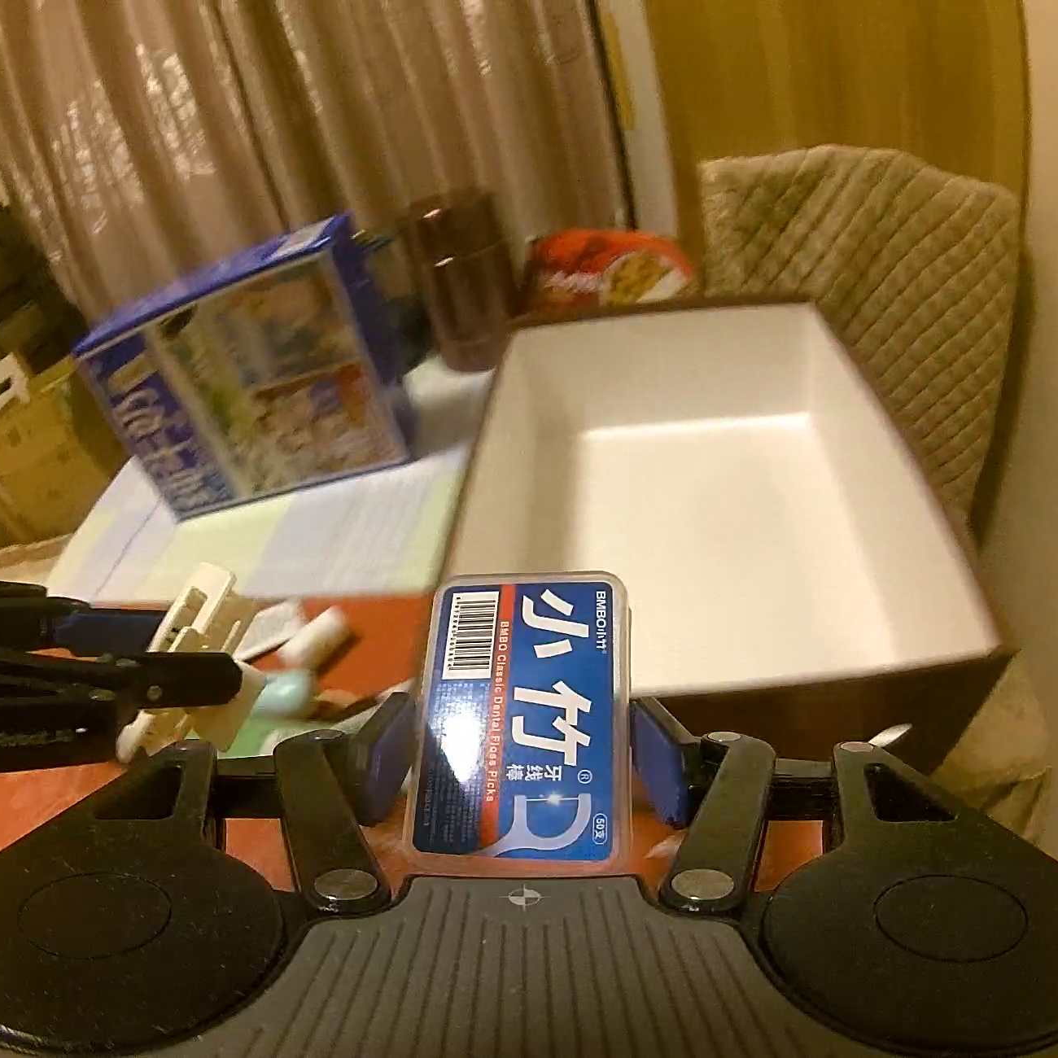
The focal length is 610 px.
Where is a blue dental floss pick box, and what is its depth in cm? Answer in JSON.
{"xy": [525, 716], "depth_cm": 12.7}
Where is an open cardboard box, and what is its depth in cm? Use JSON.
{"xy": [728, 504], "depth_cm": 42.9}
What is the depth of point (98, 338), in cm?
42.2
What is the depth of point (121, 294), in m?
1.505
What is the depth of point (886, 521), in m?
0.315
